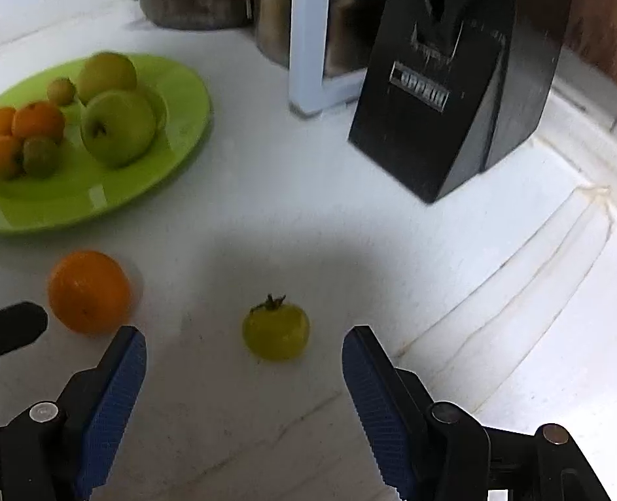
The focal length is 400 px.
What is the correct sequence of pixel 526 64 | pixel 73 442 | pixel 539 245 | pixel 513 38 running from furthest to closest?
pixel 539 245 > pixel 526 64 > pixel 513 38 > pixel 73 442

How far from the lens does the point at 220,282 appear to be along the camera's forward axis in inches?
8.25

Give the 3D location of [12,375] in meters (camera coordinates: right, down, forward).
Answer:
(-0.147, 0.068, 0.158)

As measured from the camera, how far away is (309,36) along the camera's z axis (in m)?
0.24

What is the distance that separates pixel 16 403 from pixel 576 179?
435 millimetres

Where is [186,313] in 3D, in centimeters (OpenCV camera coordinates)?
(-6.1, 3.3, 19.6)

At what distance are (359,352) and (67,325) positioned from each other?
0.14m

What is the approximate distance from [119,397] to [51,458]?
0.087ft

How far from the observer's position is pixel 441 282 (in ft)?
0.74

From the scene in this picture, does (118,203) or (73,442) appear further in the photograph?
(118,203)

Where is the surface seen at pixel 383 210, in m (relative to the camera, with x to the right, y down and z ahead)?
(0.048, -0.024, 0.253)

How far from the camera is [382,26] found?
222mm

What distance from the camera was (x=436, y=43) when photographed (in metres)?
0.20

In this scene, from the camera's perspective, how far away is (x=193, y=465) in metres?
0.15

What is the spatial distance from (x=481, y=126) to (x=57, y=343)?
10.50 inches

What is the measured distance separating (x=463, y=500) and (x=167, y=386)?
0.15 metres

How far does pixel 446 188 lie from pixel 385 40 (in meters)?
0.10

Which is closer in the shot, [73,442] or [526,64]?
[73,442]

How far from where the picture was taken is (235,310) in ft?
0.66

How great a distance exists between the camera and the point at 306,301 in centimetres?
20.9

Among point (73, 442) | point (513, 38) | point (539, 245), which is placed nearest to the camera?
point (73, 442)

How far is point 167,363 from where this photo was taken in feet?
0.59
